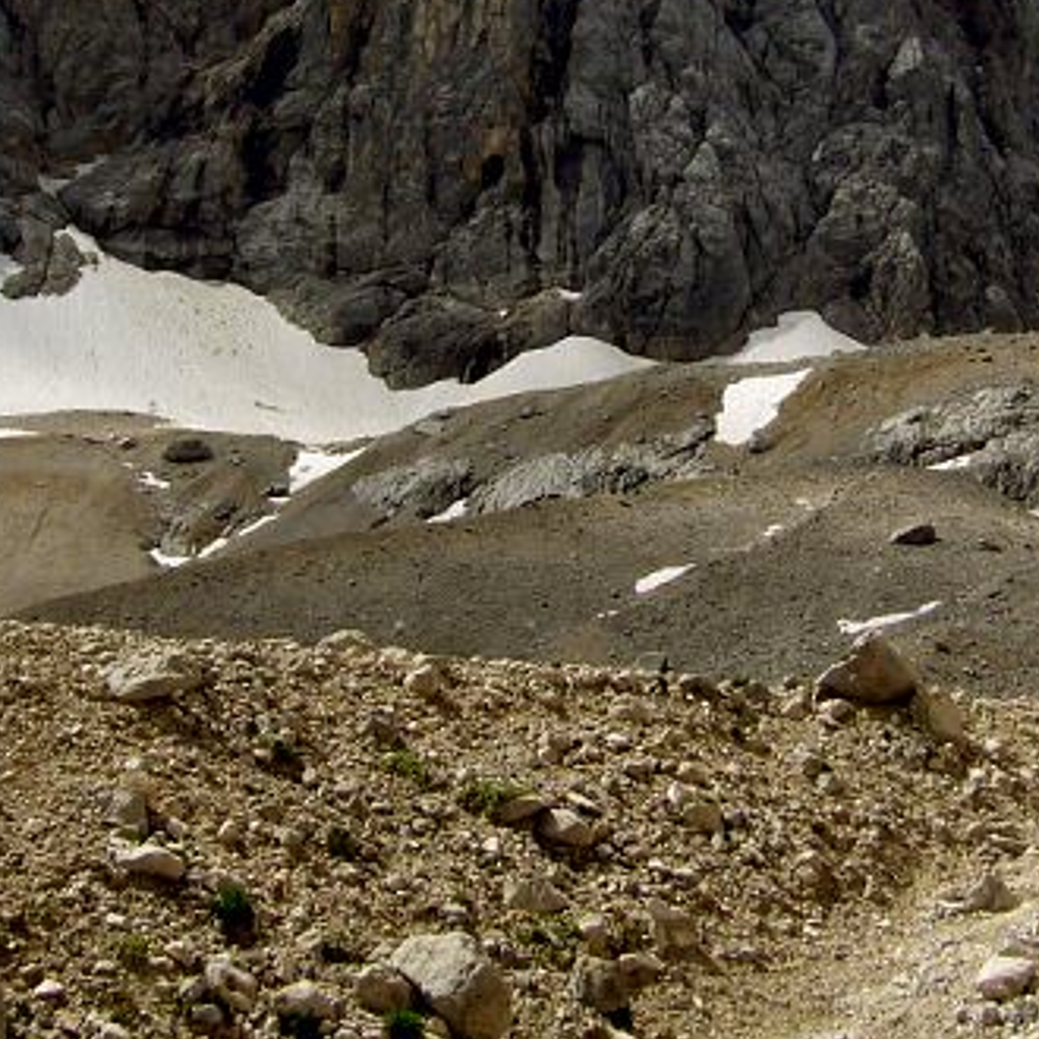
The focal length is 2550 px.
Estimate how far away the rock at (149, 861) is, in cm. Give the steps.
Edge pixels: (111, 856), (187, 868)
True size ≈ 27.2 cm
Apparent size = √((187 − 111)² + (868 − 856)²) = 77 px
Depth = focal length × true size / apparent size = 2550 × 27.2 / 77 = 900.8 cm
